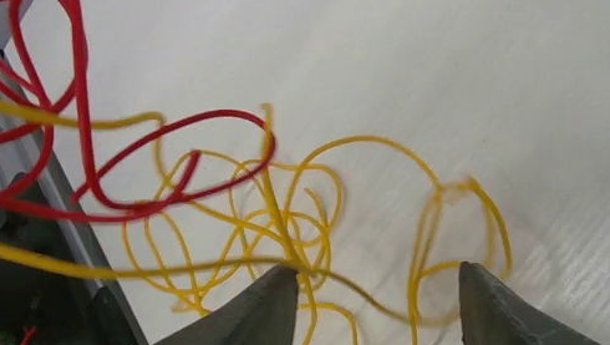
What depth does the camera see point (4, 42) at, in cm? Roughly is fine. About 58 cm.
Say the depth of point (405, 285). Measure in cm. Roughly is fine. About 20 cm.
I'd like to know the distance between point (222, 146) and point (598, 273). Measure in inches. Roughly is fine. About 8 in.
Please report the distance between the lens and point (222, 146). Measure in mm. About 302 mm.
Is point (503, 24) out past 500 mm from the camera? No.
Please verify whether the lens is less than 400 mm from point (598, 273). Yes.
